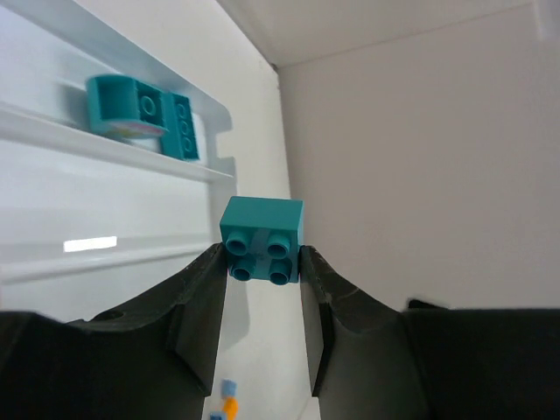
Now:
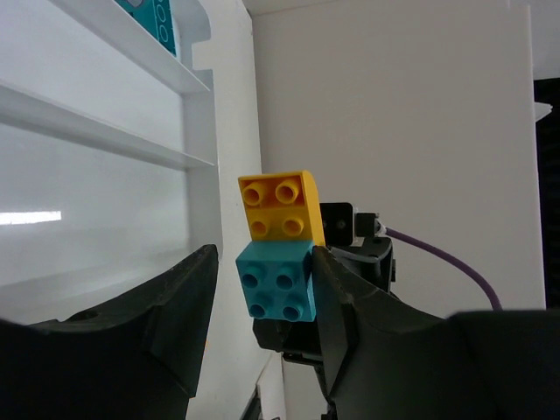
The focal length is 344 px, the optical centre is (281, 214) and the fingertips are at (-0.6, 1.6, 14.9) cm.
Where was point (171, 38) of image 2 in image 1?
[194, 146]
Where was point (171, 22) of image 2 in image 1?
[193, 130]
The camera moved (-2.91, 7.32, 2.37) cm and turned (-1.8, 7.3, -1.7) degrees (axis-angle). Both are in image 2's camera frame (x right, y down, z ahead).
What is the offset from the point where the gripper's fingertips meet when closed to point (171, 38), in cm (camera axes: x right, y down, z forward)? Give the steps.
Same point in image 1: (194, 146)
Lens distortion: small
Without the rotation = (194, 146) rotated by (1.8, -7.3, 1.7) degrees = (147, 128)
Disparity in y = 128 - 38 = 90 px
Pixels from centre = 128 - 214 = -86 px
Depth = (focal length × move down - pixels from centre × move ahead) / disparity = (344 × 7.32 - (-86) × 2.37) / 90 = (2518.08 - (-203.82)) / 90 = 2721.9 / 90 = 30.2 cm
Right of the camera ≈ -9.8 cm
Down from the camera ≈ -15.7 cm
From the fingertips = (right, down, depth) - fingertips = (-9.8, -15.7, 30.2) - (-0.6, 1.6, 14.9) = (-9.2, -17.3, 15.3) cm
Between the fingers? no
